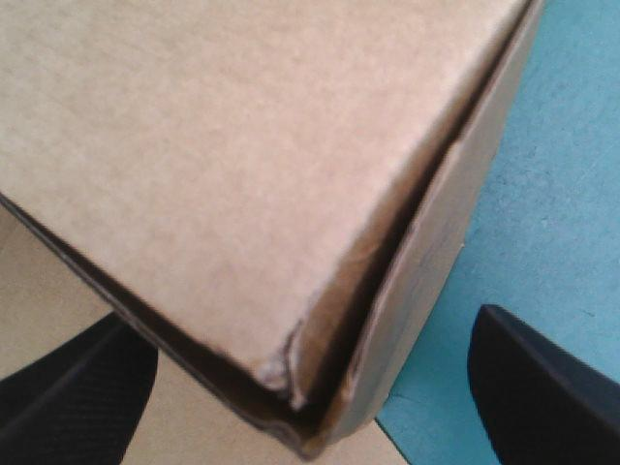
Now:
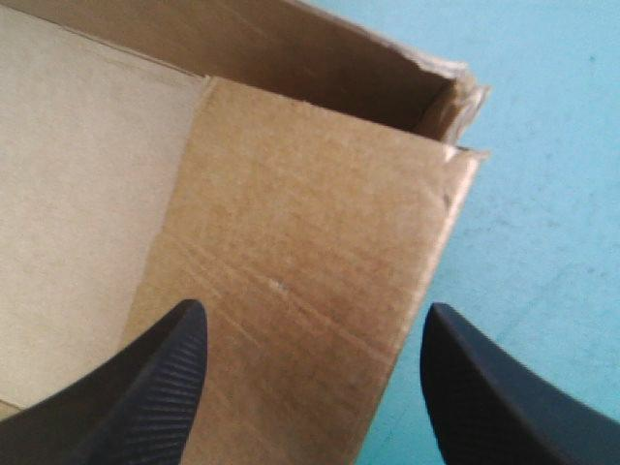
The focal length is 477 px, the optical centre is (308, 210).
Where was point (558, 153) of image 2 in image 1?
out of view
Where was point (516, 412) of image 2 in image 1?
on the gripper
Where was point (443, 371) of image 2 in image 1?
on the gripper
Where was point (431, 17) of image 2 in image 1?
out of view
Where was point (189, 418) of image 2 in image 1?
on the gripper
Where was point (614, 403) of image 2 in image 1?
out of view
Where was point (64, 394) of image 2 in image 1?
on the gripper
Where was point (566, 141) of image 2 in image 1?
out of view
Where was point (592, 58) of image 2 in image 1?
out of view
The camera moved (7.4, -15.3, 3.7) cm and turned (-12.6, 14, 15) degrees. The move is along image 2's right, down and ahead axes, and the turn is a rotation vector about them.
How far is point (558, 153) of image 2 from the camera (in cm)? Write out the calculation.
In image 1: out of view, so can't triangulate
Depth: about 20.5 cm
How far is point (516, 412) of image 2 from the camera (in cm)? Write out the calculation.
In image 1: it moves with the camera, so can't triangulate
Depth: about 7.4 cm
